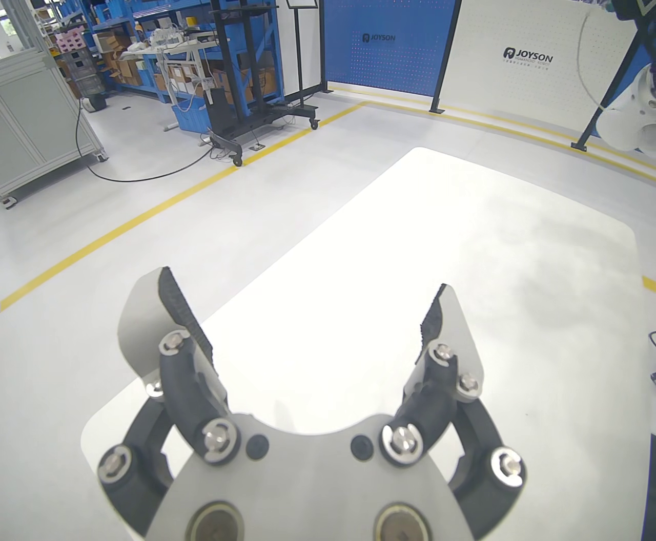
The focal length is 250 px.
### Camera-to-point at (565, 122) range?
2.03 m.

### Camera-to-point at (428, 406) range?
0.07 m.

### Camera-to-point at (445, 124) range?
2.45 m.

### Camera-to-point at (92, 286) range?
1.24 m.

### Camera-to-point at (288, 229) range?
1.45 m.

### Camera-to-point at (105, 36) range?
3.29 m.

